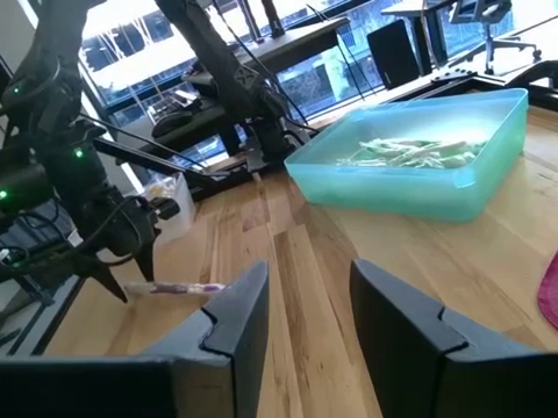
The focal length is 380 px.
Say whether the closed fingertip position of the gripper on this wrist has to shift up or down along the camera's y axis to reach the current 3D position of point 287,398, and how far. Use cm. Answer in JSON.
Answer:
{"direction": "down", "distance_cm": 12.6}

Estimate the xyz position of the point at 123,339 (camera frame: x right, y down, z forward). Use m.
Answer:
(-0.176, 0.148, 0.425)

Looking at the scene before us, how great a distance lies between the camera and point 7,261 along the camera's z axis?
2.439ft

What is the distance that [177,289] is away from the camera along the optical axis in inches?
18.16

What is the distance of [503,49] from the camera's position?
10.683ft

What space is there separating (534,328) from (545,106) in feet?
1.281

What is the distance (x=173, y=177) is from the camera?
2.167 ft

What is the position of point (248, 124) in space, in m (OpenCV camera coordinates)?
(-0.056, -0.152, 0.679)

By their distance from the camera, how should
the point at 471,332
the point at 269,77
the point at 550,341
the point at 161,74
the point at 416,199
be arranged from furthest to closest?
1. the point at 161,74
2. the point at 269,77
3. the point at 416,199
4. the point at 550,341
5. the point at 471,332

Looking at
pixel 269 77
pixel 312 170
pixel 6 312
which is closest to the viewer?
pixel 312 170

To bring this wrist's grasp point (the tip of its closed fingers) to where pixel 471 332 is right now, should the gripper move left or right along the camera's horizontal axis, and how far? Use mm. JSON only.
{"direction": "right", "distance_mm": 22}

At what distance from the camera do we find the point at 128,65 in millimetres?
3349

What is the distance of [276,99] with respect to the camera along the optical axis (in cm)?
64.4

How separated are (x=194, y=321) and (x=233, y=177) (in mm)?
634

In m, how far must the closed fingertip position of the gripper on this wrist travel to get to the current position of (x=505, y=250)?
0.289

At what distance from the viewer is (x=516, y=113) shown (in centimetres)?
40.1

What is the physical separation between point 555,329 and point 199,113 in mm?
981

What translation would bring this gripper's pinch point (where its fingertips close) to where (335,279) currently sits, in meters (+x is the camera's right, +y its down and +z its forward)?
(0.046, 0.052, 0.271)

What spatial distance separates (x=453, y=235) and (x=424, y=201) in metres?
0.045

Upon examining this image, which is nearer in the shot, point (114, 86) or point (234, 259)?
point (234, 259)

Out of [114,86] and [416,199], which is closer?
[416,199]

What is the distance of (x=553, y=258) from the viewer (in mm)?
297

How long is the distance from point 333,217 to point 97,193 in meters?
0.280

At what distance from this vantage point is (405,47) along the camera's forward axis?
2.950 metres

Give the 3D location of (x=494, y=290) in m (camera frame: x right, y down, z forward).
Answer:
(0.171, 0.065, 0.297)

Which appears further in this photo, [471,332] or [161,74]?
[161,74]

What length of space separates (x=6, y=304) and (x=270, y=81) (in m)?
2.938
